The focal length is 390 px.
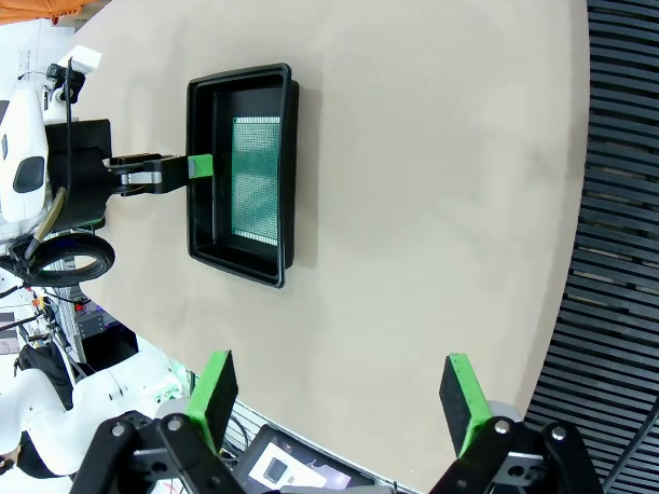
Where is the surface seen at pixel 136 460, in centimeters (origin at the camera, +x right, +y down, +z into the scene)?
(-5.3, 5.8, 8.5)

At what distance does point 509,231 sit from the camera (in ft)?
0.78

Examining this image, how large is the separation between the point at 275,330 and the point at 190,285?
151 millimetres

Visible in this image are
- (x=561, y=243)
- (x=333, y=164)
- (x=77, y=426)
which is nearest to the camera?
(x=561, y=243)

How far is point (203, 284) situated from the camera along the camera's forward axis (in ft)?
1.48

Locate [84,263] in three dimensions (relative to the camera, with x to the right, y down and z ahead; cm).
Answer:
(-53.5, 3.4, 72.6)

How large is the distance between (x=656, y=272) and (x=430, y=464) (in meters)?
0.26

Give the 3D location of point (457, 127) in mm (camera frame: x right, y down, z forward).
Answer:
(86, -81, 243)

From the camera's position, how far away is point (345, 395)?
0.35 meters

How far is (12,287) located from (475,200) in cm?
192.3

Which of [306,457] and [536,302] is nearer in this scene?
[536,302]

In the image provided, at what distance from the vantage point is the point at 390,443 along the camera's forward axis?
33.2 centimetres

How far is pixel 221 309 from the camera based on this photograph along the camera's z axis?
44.0 centimetres

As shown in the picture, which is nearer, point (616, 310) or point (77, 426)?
point (616, 310)

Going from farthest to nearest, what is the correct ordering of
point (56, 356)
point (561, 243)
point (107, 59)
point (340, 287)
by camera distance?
point (56, 356), point (107, 59), point (340, 287), point (561, 243)

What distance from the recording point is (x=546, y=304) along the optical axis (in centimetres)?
23.0

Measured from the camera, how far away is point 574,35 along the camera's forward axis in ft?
0.59

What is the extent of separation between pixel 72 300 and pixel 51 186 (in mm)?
1739

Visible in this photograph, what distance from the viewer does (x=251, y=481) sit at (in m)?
0.59

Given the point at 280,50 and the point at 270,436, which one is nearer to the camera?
the point at 280,50

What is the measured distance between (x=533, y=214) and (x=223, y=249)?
0.30m

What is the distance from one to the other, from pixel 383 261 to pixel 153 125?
359mm

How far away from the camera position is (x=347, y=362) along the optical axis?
0.34m
